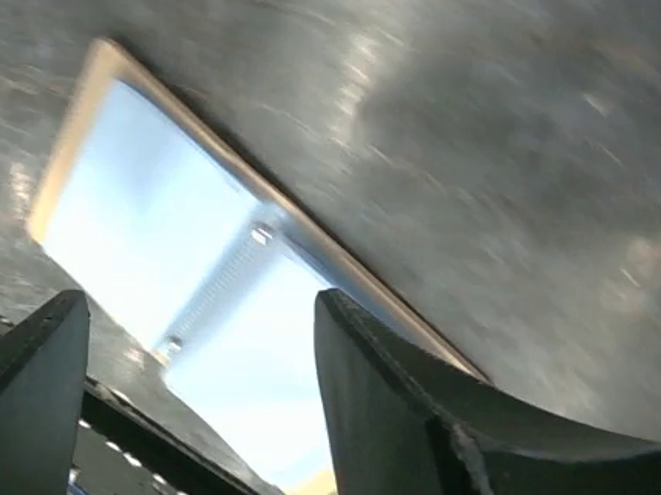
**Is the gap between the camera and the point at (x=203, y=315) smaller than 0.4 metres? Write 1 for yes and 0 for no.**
1

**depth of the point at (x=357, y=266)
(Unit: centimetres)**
About 20.2 centimetres

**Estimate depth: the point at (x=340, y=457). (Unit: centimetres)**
About 12.4 centimetres

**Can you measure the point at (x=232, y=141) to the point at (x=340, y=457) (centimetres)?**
About 11.0 centimetres

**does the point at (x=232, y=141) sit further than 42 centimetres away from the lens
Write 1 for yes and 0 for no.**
0

